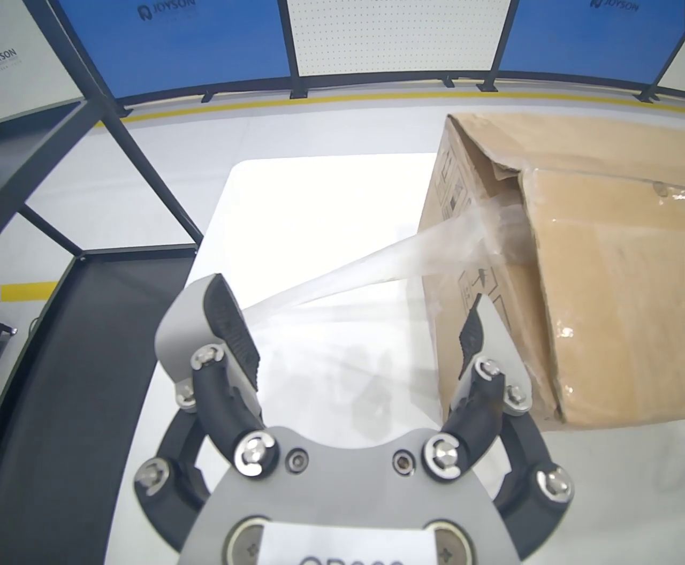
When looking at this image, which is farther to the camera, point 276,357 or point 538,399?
point 276,357

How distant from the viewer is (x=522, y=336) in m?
0.122

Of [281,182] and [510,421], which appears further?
[281,182]

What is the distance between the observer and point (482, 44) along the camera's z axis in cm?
170.0

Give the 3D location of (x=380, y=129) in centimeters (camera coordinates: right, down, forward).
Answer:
(19.8, -100.7, 166.2)

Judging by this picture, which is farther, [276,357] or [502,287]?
[276,357]

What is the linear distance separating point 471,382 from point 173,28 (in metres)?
2.583

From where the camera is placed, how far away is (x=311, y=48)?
172.2 centimetres

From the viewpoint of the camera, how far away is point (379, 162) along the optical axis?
1.491 ft

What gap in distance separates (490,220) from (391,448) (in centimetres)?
14.1

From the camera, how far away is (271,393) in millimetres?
256

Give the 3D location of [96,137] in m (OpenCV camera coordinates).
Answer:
(-1.857, -1.058, 1.729)

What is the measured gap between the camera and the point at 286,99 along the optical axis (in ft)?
6.217

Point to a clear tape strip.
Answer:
(374, 257)

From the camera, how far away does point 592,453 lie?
8.56 inches

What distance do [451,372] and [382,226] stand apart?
22.2 cm

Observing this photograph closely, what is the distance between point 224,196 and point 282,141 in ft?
4.737

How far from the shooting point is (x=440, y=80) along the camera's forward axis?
1.960 meters
